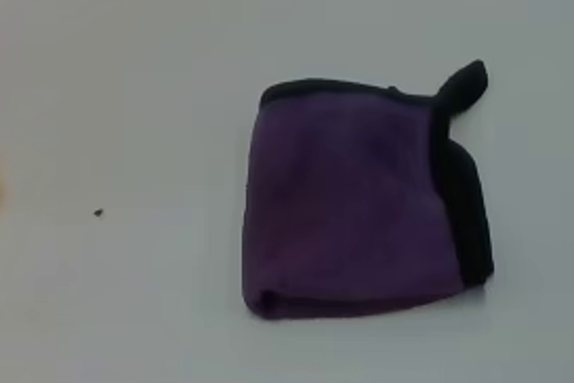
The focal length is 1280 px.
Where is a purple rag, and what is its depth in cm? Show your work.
Location: (364, 198)
Edge pixels: (248, 194), (479, 187)
Size in the image = sqrt((479 - 248)^2 + (194 - 187)^2) = 231 px
True size: about 10.6 cm
Distance from the camera = focal length * true size / size in the image = 1280 * 10.6 / 231 = 58.7 cm
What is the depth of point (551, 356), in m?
0.553
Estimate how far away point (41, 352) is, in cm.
55.2
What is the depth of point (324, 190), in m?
0.579
